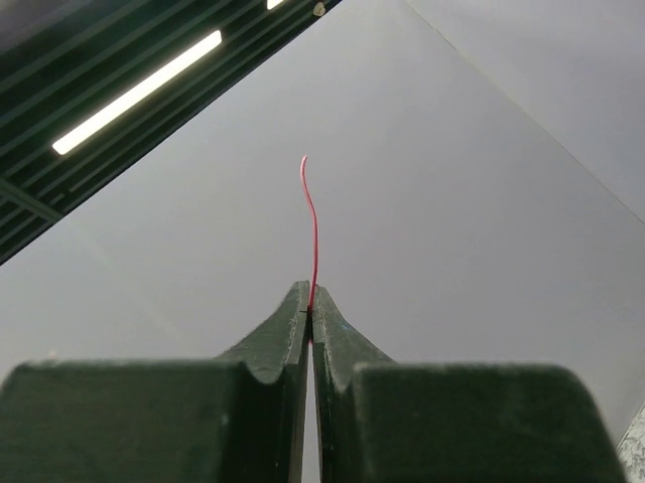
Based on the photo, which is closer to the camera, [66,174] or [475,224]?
[475,224]

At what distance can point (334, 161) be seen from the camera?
0.77 meters

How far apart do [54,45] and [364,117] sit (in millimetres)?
1592

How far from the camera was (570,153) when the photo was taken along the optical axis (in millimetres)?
838

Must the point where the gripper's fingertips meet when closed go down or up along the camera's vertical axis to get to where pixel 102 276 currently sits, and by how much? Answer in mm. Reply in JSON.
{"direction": "down", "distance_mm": 35}

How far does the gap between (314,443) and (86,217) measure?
0.75 metres

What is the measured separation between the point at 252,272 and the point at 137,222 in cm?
22.2

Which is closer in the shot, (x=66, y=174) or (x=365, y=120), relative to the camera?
(x=365, y=120)

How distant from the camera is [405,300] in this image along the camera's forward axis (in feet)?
2.36

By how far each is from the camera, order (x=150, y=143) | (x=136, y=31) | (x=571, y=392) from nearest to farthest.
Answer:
(x=571, y=392)
(x=136, y=31)
(x=150, y=143)

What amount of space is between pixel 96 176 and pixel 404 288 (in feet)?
7.71

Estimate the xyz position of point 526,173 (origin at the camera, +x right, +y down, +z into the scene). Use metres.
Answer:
(0.440, -0.149, 0.814)

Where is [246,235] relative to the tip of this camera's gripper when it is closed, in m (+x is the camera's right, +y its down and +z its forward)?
(-0.121, -0.035, 0.565)

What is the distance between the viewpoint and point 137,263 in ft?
2.23

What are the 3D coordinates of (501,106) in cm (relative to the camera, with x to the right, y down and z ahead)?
(40.4, -30.1, 84.7)

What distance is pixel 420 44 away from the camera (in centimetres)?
85.9

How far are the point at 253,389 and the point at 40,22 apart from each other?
206.9cm

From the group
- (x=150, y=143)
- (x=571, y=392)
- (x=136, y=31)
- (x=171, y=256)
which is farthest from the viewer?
(x=150, y=143)

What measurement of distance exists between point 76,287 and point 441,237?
659 mm

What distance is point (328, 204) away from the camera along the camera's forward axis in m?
0.75

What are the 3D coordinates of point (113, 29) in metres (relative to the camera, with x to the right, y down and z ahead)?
(-0.941, -1.009, 1.826)

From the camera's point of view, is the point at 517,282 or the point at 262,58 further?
the point at 262,58

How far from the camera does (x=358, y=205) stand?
75.3cm

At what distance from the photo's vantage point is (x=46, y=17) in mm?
1559

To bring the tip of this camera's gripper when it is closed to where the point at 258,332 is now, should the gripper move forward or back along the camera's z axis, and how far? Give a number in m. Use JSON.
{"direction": "back", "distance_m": 0.055}

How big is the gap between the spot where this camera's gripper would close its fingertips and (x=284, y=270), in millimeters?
561

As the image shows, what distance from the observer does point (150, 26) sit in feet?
6.44
